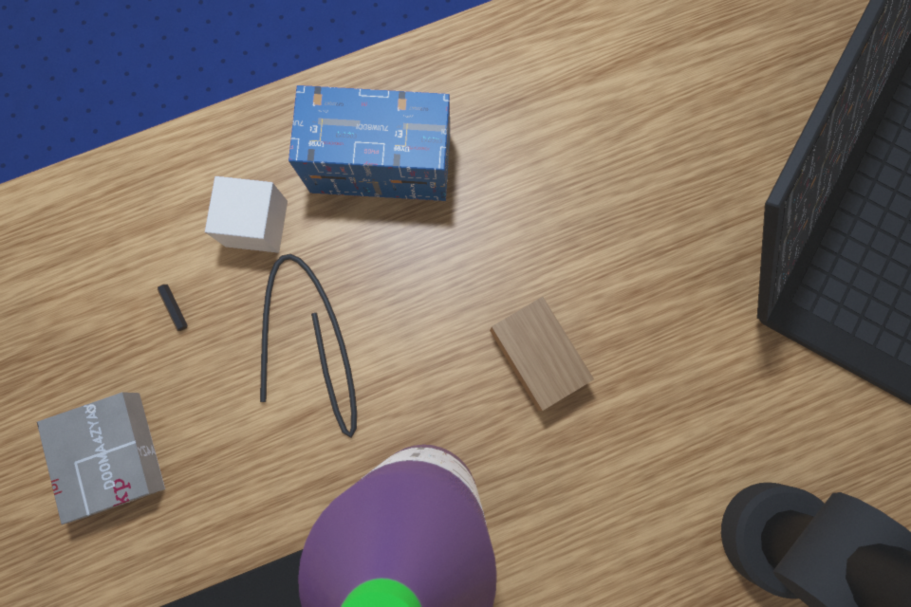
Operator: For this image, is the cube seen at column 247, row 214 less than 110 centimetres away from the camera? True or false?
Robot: True.
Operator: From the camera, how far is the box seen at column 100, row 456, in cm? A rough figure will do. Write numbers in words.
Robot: Forty-eight centimetres.
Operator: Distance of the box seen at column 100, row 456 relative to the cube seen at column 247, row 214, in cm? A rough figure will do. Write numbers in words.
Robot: Twenty-two centimetres.
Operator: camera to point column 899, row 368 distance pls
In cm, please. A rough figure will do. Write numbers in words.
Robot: Fifty-one centimetres.
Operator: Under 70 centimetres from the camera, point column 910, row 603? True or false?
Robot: True.
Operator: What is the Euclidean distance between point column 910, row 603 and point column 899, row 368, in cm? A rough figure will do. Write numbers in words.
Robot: Twenty-four centimetres.
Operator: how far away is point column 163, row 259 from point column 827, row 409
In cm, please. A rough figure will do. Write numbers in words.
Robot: Fifty-seven centimetres.
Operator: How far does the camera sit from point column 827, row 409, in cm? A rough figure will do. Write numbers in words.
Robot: Fifty-two centimetres.
